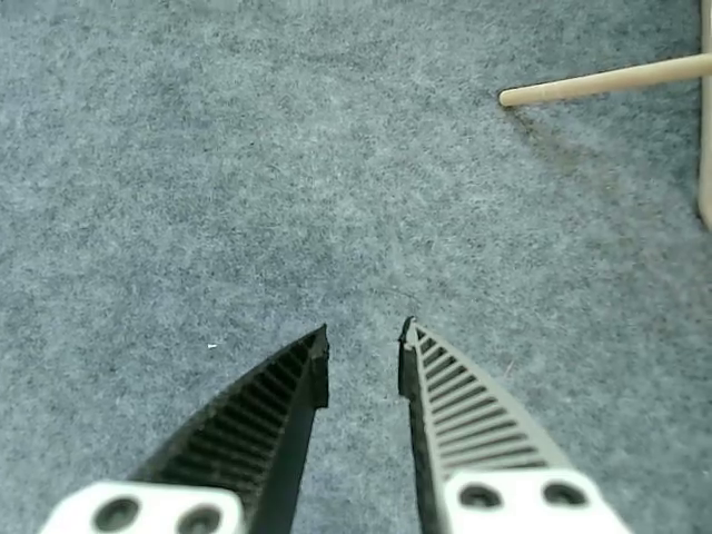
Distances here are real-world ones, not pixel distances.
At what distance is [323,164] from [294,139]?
16mm

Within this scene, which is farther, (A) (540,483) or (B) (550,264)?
(B) (550,264)

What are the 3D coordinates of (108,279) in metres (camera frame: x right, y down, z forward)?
(-0.094, 0.004, 0.191)

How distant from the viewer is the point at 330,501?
0.522 feet

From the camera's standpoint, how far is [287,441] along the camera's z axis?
9.7 centimetres

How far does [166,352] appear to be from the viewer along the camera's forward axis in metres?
0.181

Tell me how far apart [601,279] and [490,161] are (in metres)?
0.053

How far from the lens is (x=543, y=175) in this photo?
0.559ft

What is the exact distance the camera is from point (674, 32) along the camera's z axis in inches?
6.83

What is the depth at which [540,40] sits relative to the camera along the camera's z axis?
18.2 centimetres

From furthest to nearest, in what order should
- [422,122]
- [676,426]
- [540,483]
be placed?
1. [422,122]
2. [676,426]
3. [540,483]

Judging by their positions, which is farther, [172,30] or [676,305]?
[172,30]

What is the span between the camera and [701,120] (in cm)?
16.6

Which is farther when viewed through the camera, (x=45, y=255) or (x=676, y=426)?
(x=45, y=255)

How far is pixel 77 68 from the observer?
217mm

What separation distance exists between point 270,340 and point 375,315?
0.124 ft

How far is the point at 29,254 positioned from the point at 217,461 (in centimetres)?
16.0

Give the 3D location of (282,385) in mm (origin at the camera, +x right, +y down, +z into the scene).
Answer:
(-16, 25, 108)

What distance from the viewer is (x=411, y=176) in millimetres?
179

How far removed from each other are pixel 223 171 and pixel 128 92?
58 mm

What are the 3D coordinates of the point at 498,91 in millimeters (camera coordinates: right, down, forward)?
(51, -63, 180)

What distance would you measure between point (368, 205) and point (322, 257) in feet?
0.082

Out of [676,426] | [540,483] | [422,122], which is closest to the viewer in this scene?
[540,483]
